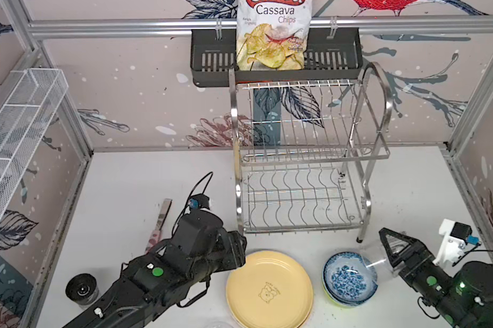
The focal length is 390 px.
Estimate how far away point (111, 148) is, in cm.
127.0
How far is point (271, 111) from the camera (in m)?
1.176
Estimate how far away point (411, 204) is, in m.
1.099
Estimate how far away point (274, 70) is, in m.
0.892
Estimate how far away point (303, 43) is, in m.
0.893
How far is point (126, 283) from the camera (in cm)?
53.5
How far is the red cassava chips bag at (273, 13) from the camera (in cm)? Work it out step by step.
Actual span ~ 16.5 cm
Edges: (236, 13), (310, 13)
Span in the image = 310 - 236 = 74 px
Distance = focal length * actual span / span in the image = 390 * 16.5 / 74 = 87.0 cm
